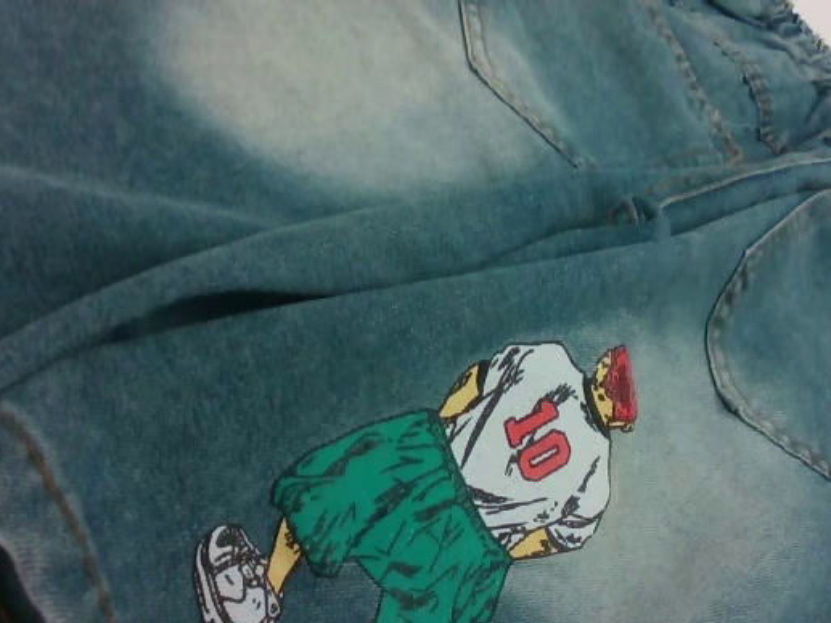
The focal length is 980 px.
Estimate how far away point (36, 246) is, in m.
0.224
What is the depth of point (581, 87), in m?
0.393
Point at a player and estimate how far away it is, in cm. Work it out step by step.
Location: (438, 530)
Edge pixels: (379, 421), (487, 622)
Apparent size = sqrt((487 - 379)^2 + (622 - 421)^2) = 228 px
Physical size ≈ 5.6 cm
Distance = focal length * physical size / apparent size = 980 * 5.6 / 228 = 24.1 cm
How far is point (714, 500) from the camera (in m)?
0.308
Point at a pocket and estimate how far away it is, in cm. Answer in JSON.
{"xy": [823, 362], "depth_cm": 38.4}
